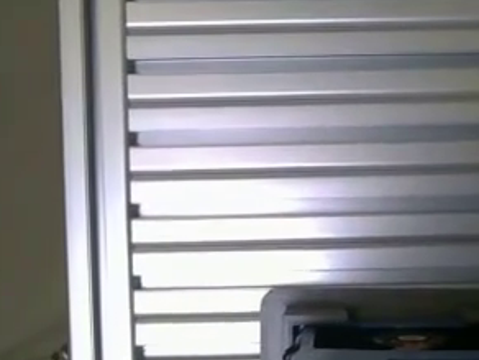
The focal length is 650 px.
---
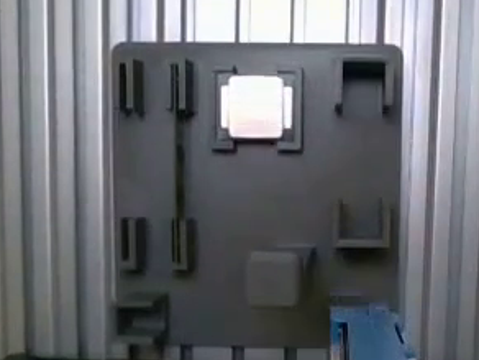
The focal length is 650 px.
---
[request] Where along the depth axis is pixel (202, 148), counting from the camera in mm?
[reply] I'd say 475 mm.
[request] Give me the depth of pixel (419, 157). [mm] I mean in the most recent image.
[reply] It's 458 mm away.
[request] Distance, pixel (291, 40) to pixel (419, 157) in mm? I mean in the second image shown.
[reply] About 122 mm.
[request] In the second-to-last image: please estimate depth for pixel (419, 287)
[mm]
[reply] Roughly 347 mm.
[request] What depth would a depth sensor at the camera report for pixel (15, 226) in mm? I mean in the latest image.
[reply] The depth is 505 mm.
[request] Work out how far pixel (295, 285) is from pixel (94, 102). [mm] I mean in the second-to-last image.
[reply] Best guess: 153 mm.
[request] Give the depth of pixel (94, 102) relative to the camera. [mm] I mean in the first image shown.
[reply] Somewhere near 387 mm.
